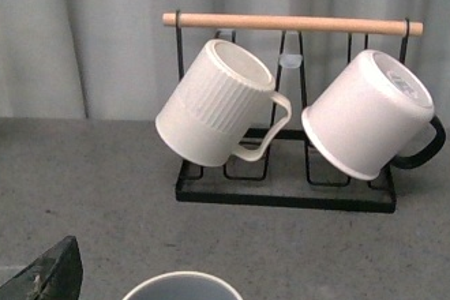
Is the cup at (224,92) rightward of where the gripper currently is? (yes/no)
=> No
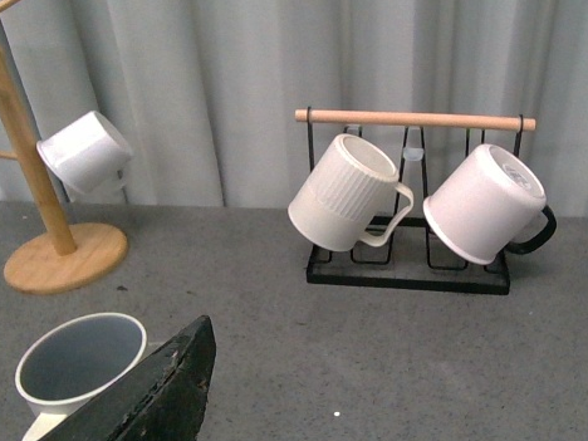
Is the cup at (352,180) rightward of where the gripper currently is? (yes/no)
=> No
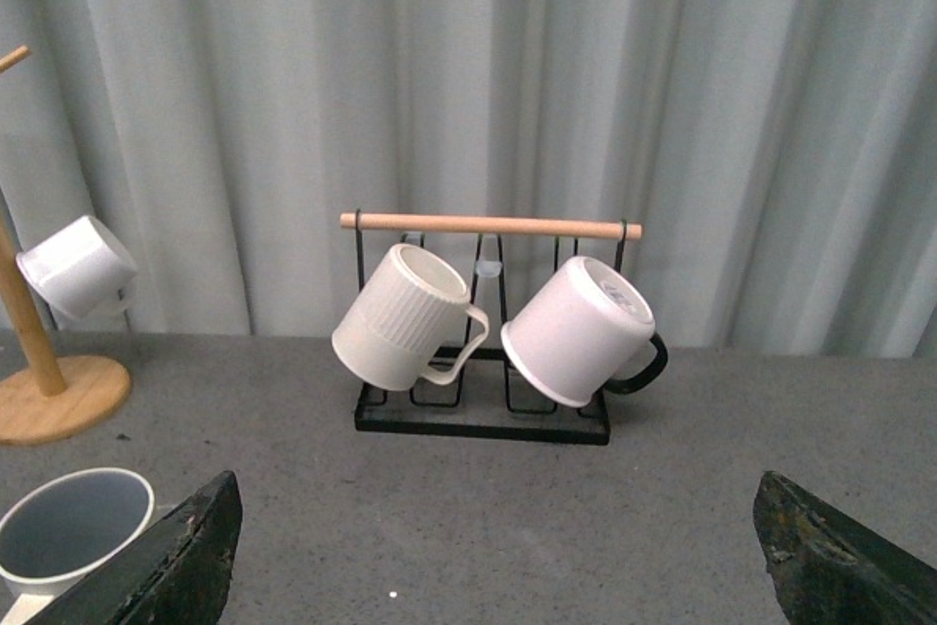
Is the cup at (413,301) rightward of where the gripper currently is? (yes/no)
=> No
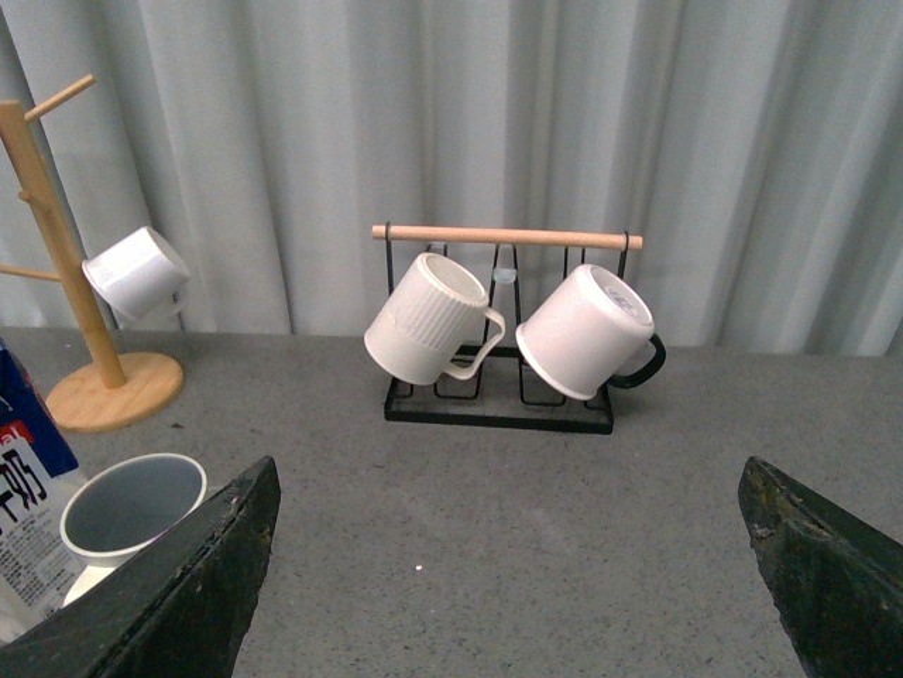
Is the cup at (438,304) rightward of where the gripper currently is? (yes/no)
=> No
